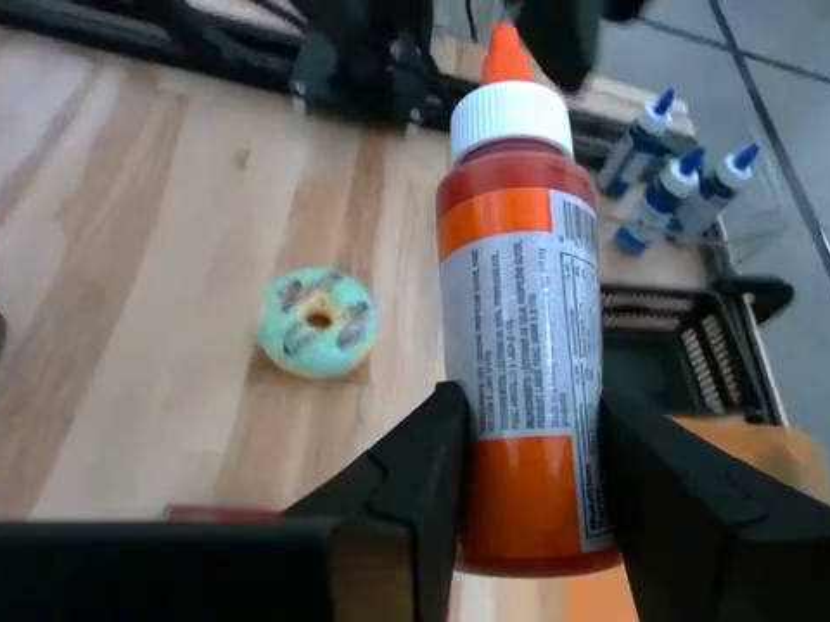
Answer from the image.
Operator: which way from the teal-iced donut is the gripper in the image, left or right?
Robot: Right
Operator: Will the fingertips stop short of the teal-iced donut if the gripper is pushed forward 200 millimeters? Reply YES or NO.
Robot: YES
Operator: To reach where the bottle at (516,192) sits, must the small black basket at (676,365) move closer to the camera or farther from the camera?
Robot: Closer
Operator: With the small black basket at (676,365) as the goal, is the required motion of the bottle to the left or to the right in the image?
Robot: Right
Operator: On the screen, to get to the teal-iced donut, which vertical direction does the bottle need to take?
Robot: Down
